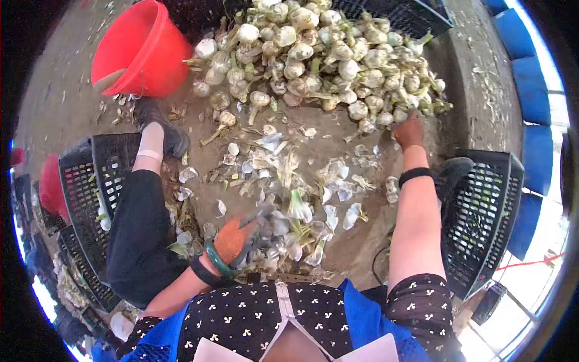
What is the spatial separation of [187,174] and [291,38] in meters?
0.43

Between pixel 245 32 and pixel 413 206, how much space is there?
44.1cm

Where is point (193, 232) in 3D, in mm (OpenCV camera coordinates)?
(-306, 180, 493)

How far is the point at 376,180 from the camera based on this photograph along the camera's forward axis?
0.51 m

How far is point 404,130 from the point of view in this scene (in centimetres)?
36.9

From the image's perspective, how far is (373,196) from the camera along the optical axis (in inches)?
20.60

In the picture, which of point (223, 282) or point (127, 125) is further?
point (127, 125)

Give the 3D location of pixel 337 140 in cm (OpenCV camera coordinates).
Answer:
(11.8, -9.2, 48.2)

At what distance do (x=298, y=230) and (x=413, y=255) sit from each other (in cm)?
31.0

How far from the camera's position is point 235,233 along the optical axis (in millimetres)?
266

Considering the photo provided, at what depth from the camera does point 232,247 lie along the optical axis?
25.2cm

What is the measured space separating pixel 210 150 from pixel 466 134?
845 mm

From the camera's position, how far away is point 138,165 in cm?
30.6

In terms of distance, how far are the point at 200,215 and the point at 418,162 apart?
1.907 feet

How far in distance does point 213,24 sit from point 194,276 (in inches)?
25.13

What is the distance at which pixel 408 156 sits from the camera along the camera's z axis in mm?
341

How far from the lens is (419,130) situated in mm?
368

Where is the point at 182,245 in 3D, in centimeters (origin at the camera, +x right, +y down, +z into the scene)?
(-35.2, 22.6, 47.9)

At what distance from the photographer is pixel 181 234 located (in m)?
0.47

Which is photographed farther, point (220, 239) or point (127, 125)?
point (127, 125)

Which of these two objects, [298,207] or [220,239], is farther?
[298,207]
